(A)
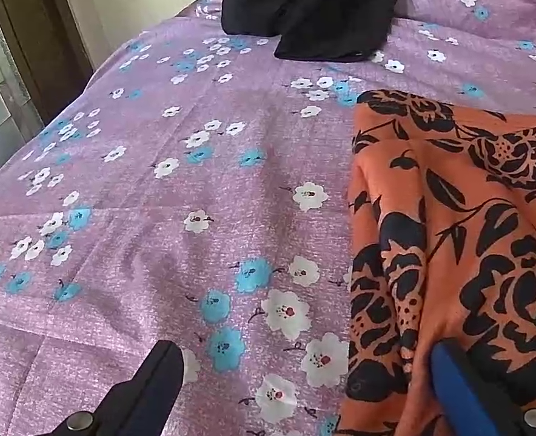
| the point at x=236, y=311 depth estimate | 172 millimetres |
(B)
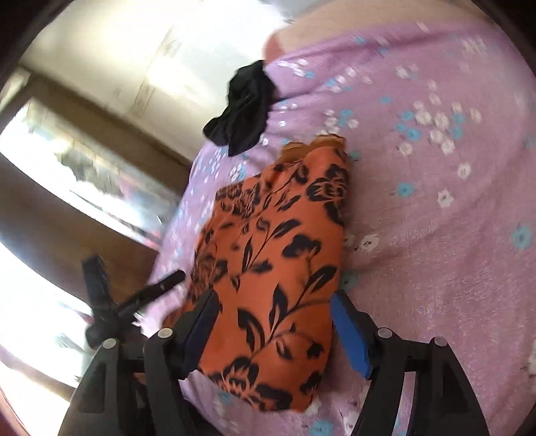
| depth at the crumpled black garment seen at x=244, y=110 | 489 millimetres |
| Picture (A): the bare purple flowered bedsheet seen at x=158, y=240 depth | 225 millimetres |
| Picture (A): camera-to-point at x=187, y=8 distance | 696 millimetres |
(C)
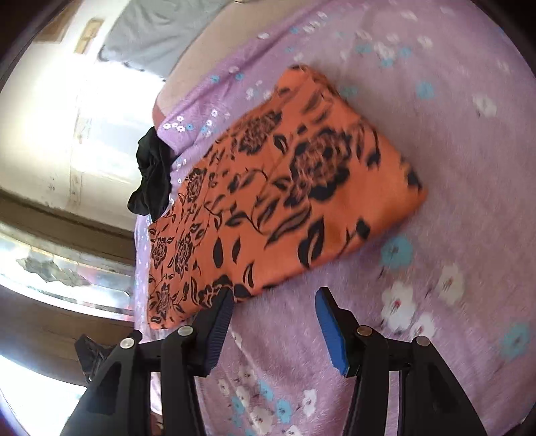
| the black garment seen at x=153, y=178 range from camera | 574 millimetres |
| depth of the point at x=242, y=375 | 164 millimetres |
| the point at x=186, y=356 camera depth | 62 millimetres |
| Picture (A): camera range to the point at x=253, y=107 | 342 millimetres |
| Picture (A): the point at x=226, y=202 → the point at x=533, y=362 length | 196 millimetres |
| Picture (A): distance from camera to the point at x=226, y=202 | 239 millimetres |
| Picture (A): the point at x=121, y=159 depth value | 324 millimetres |
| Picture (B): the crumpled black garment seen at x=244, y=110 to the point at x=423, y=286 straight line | 563 millimetres |
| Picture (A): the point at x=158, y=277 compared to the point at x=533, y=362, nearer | The point at x=533, y=362 |
